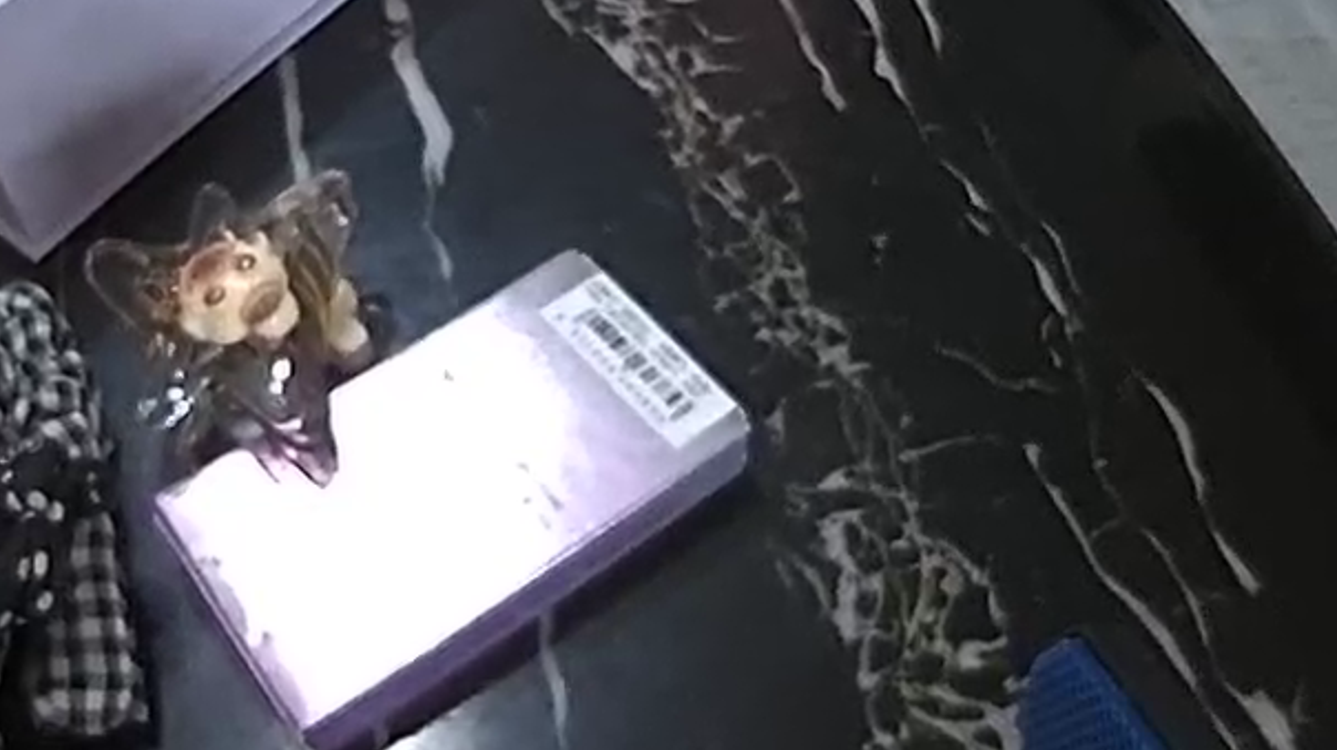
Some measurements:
> the flat purple carton at [472, 487] how wide
Use cm.
5.3 centimetres
> How long is the flat purple carton at [472, 487] from one end to the other, in cm?
9.0 centimetres
